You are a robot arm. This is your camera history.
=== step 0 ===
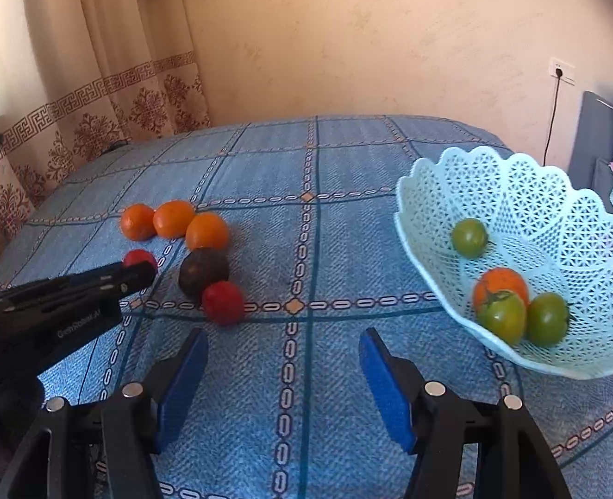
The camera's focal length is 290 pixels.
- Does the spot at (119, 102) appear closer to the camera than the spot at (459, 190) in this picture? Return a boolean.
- False
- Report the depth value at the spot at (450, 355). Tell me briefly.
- Roughly 0.146m.
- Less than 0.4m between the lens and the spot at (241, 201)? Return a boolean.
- True
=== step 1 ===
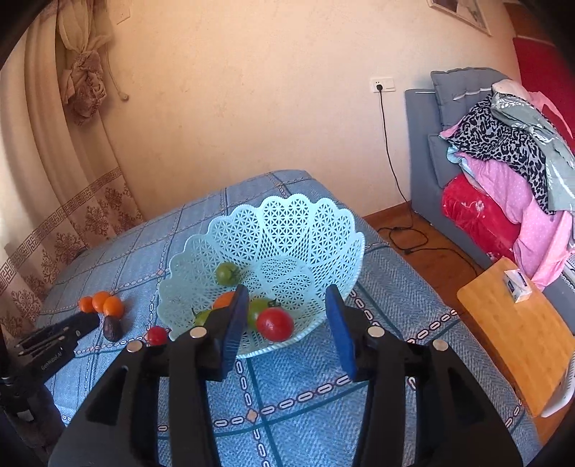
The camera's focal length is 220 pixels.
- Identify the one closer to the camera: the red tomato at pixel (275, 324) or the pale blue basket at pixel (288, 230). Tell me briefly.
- That would be the red tomato.
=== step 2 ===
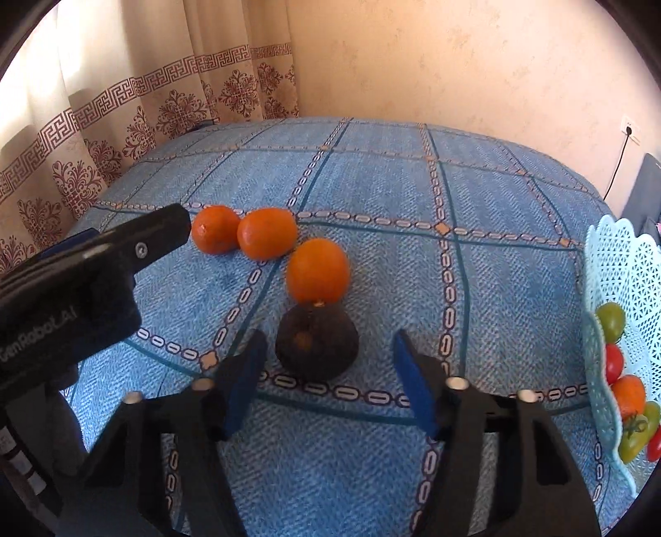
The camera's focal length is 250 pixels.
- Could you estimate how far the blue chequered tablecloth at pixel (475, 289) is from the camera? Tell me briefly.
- 0.142m, roughly.
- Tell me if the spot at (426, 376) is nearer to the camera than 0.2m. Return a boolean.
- True
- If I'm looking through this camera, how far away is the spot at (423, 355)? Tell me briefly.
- That's 0.091m.
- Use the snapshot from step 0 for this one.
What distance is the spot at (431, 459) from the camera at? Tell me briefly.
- Estimated at 0.047m.
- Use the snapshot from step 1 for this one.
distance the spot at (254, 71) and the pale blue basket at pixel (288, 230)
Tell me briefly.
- Roughly 0.989m.
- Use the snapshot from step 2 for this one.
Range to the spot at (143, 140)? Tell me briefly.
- Its depth is about 0.350m.
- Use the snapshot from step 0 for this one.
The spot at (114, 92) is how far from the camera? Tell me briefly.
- Around 0.518m.
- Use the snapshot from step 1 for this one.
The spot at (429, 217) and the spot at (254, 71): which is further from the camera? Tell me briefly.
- Looks like the spot at (429, 217).
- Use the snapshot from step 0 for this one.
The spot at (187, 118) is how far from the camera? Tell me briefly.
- The depth is 0.960m.
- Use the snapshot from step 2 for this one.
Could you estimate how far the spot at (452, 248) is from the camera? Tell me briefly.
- Estimated at 0.165m.
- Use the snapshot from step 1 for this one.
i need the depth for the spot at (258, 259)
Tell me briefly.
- Looks like 0.284m.
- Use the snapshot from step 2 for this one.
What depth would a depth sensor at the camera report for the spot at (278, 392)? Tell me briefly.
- Maybe 0.115m.
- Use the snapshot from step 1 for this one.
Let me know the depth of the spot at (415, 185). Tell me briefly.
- It's about 1.299m away.
